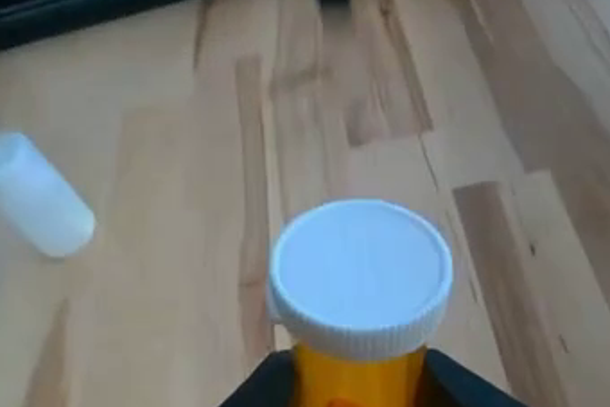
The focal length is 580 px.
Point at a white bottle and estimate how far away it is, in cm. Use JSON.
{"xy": [17, 178], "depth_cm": 25.8}
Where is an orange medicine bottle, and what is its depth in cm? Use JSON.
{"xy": [359, 257], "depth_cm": 8.1}
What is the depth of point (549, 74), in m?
0.294
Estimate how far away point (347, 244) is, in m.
0.083
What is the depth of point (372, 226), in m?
0.085
